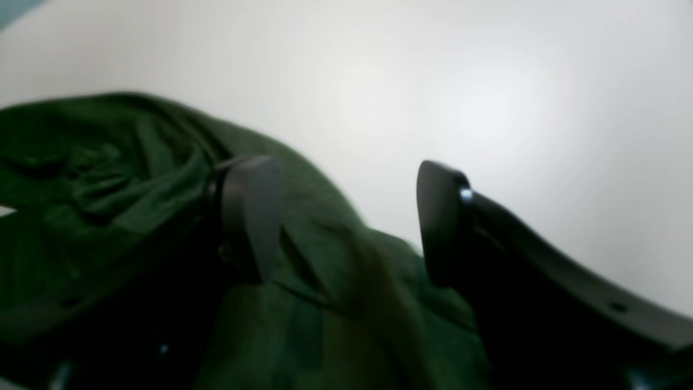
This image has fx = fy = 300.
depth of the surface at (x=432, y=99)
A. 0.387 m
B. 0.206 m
B.
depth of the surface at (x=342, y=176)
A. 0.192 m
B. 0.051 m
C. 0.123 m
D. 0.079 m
A.
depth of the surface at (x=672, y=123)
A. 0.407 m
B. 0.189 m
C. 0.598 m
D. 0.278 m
B.
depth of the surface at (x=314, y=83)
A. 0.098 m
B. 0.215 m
B.
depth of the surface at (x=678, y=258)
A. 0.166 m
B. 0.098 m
A.
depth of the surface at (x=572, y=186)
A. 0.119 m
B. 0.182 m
B.
